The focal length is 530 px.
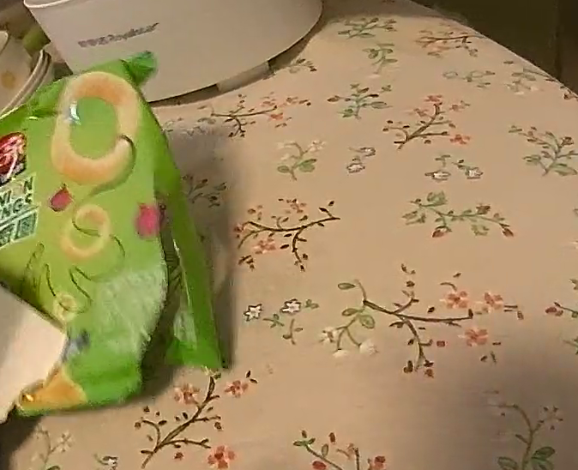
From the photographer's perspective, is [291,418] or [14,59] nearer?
[291,418]

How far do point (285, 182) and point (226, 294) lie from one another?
80 millimetres

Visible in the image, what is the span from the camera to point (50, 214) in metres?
0.239

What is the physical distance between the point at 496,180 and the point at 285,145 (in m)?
0.126

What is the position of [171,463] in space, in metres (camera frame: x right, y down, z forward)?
(-0.050, 0.095, 0.203)

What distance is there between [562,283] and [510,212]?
0.048 meters

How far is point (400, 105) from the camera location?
1.072 feet

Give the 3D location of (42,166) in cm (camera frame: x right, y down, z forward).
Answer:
(-12.2, -4.0, 24.7)

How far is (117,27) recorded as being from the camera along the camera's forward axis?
12.94 inches

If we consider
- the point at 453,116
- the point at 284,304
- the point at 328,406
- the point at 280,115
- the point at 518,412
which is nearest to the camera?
the point at 518,412

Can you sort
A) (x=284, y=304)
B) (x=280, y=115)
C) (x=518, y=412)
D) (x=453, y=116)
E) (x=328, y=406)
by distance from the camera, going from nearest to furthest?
(x=518, y=412) < (x=328, y=406) < (x=284, y=304) < (x=453, y=116) < (x=280, y=115)

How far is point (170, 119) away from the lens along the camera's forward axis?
379 millimetres

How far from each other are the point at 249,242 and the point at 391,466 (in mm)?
139

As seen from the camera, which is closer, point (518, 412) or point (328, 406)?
point (518, 412)

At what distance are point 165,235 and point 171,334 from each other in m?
0.045

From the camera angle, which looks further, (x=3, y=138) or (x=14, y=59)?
(x=14, y=59)

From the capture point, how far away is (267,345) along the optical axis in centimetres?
23.1

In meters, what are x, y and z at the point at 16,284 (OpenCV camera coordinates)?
(-0.134, 0.019, 0.237)

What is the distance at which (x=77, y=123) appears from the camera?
0.781 ft

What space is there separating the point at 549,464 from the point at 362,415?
78 millimetres

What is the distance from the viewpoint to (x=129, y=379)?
21.0 centimetres

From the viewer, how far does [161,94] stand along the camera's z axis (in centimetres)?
37.8

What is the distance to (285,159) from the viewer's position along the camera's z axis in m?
0.315
